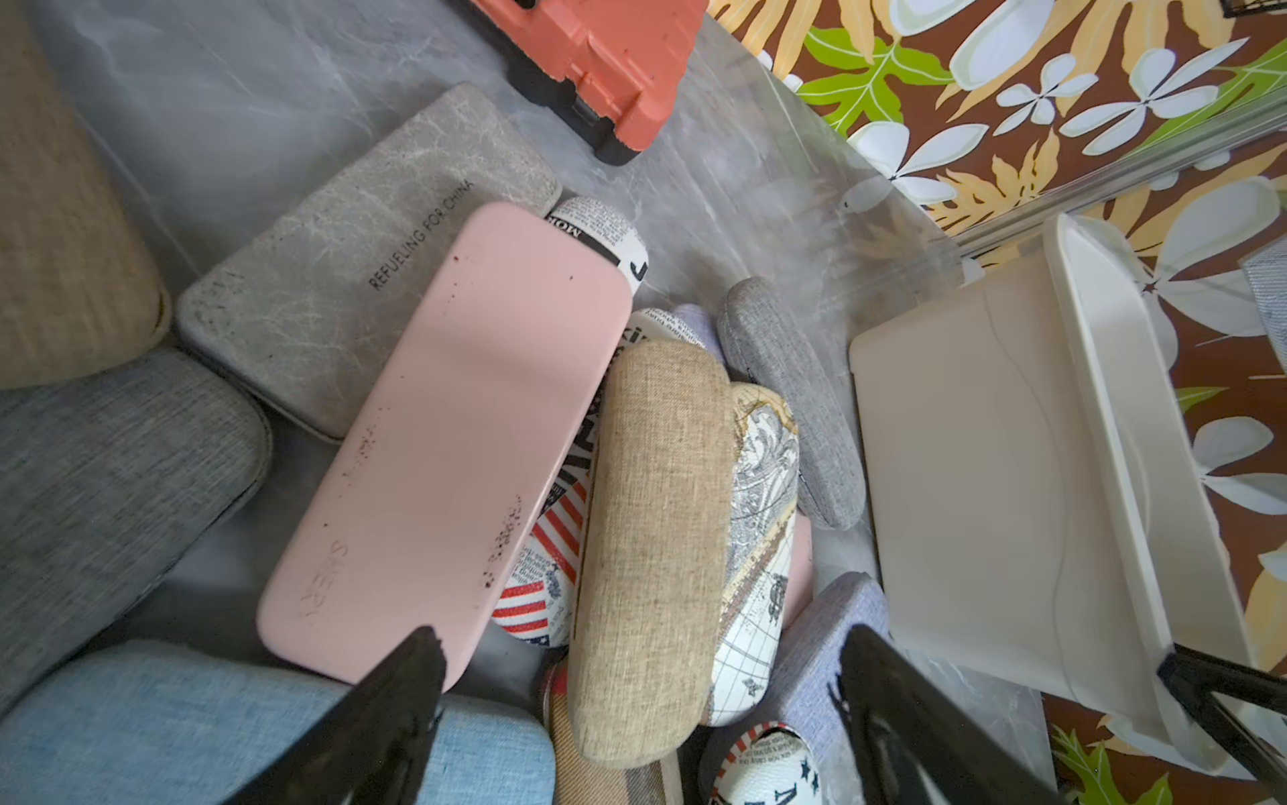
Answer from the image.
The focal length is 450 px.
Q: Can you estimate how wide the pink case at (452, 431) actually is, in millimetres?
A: Somewhere near 68 millimetres.
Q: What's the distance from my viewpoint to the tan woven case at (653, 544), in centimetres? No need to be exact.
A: Maybe 17 centimetres.
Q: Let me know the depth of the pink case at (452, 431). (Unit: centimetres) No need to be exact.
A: Looks like 16 centimetres.
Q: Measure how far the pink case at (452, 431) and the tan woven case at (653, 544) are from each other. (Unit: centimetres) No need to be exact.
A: Around 8 centimetres.
